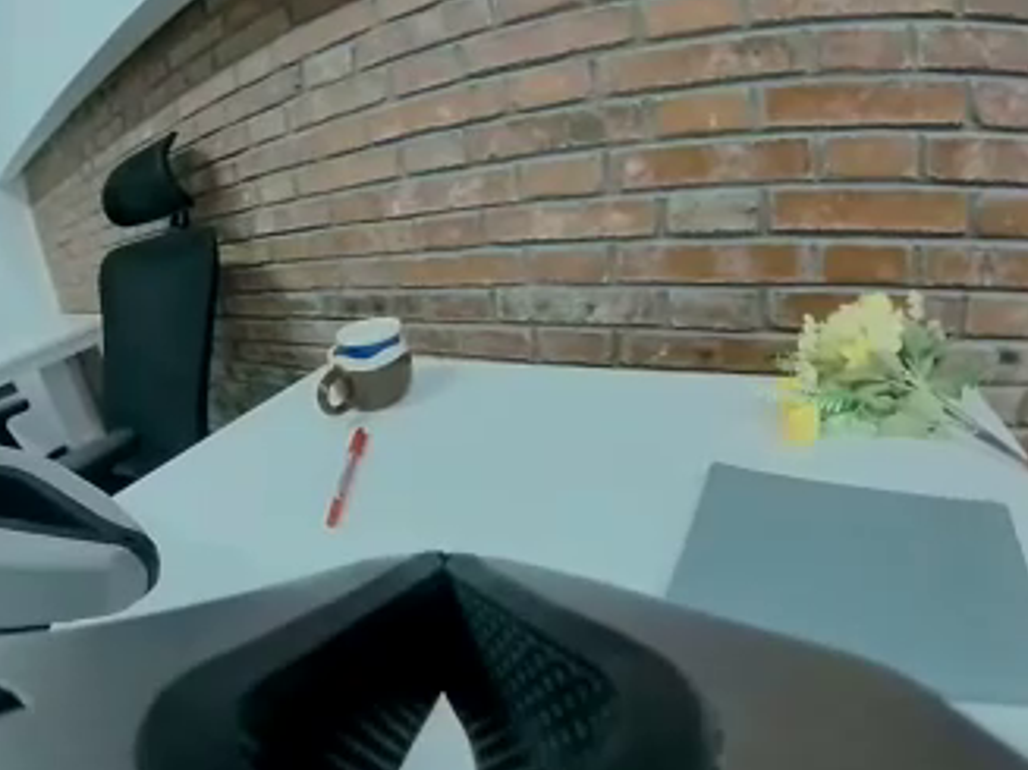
Work out how far the grey notebook at (x=765, y=526) is from the camera's viewpoint.
1) 54.8 cm
2) 111.7 cm
3) 227.7 cm
4) 26.9 cm
4)
Tell me the width of the cup at (x=369, y=375) in the real world.
1) 40.1 cm
2) 19.0 cm
3) 9.0 cm
4) 4.3 cm
3)
Tell me the distance from the viewpoint to the cup at (x=369, y=375).
1) 200.7 cm
2) 51.0 cm
3) 101.1 cm
2)
What distance separates the red pen at (x=359, y=438) from the camera?
1) 22.8 cm
2) 47.2 cm
2)
